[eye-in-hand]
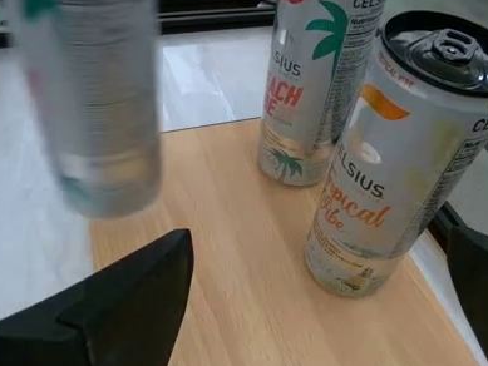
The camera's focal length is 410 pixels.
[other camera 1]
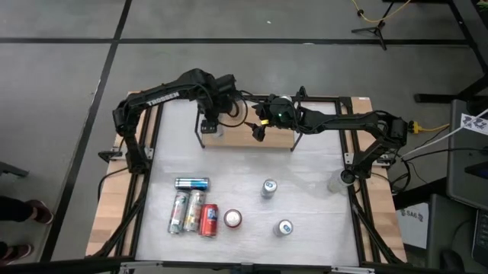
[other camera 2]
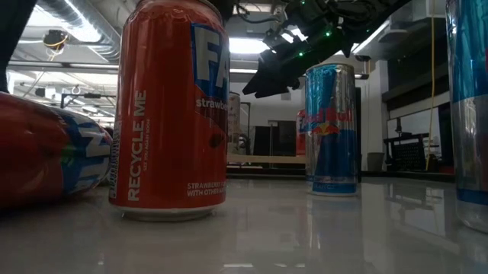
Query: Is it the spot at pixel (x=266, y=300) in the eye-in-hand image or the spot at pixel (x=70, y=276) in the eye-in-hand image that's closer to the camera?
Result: It looks like the spot at pixel (x=266, y=300) in the eye-in-hand image is nearer.
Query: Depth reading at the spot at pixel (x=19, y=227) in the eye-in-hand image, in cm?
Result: It's 31.8 cm away.
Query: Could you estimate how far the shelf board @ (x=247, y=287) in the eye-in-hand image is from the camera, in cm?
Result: I'd estimate 24.9 cm.
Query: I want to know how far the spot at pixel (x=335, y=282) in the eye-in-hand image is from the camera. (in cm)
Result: The depth is 24.0 cm.
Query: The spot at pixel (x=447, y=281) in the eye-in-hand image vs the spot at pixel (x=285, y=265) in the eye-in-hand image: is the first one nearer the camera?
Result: Nope.
